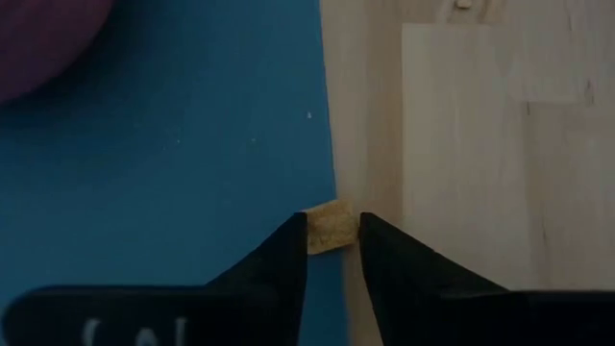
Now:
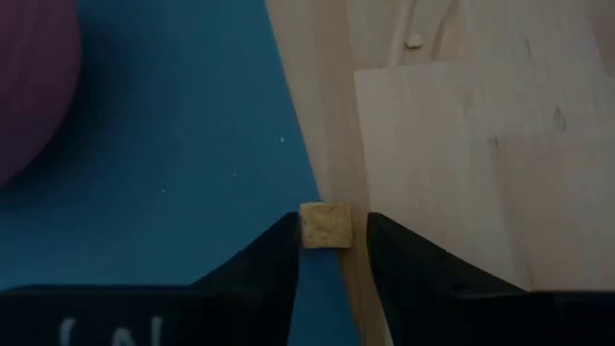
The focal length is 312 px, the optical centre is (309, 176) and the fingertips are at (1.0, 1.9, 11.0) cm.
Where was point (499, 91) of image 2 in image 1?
[536, 60]
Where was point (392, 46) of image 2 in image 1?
[442, 4]
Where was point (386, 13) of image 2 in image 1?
out of view
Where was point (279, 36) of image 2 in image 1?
out of view
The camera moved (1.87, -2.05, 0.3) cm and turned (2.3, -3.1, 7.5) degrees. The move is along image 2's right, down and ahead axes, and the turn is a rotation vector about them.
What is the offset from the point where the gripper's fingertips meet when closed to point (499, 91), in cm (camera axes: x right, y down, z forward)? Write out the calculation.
Same point in image 1: (536, 60)
Lens distortion: small
Corrected for the turn = (536, 60) rotated by (-2.3, 3.1, -7.5) degrees = (542, 39)
Disparity in y = 39 - 91 = -52 px
Pixels from centre = 39 - 176 = -137 px
Depth = (focal length * move down - pixels from centre * move ahead) / disparity = (312 * (-2.05) - (-137) * 0.3) / (-52) = (-639.6 - (-41.1)) / (-52) = -598.5 / (-52) = 11.5 cm
Right of the camera = (x - centre x) * depth / focal length = (499 - 309) * 11.5 / 312 = 7.0 cm
Down from the camera = (y - centre y) * depth / focal length = (91 - 176) * 11.5 / 312 = -3.1 cm
From the fingertips = (right, down, depth) - fingertips = (7.0, -3.1, 11.5) - (1.0, 1.9, 11.0) = (6.0, -5.0, 0.5) cm
Between the fingers? no
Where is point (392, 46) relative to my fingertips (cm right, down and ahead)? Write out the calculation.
Same point in image 1: (442, 4)
Lens distortion: small
Corrected for the turn = (442, 4) rotated by (-2.3, 3.1, -7.5) degrees = (436, -1)
Disparity in y = -1 - 46 = -47 px
Pixels from centre = -1 - 176 = -177 px
Depth = (focal length * move down - pixels from centre * move ahead) / disparity = (312 * (-2.05) - (-177) * 0.3) / (-47) = (-639.6 - (-53.1)) / (-47) = -586.5 / (-47) = 12.5 cm
Right of the camera = (x - centre x) * depth / focal length = (392 - 309) * 12.5 / 312 = 3.3 cm
Down from the camera = (y - centre y) * depth / focal length = (46 - 176) * 12.5 / 312 = -5.2 cm
From the fingertips = (right, down, depth) - fingertips = (3.3, -5.2, 12.5) - (1.0, 1.9, 11.0) = (2.3, -7.1, 1.5) cm
Between the fingers? no
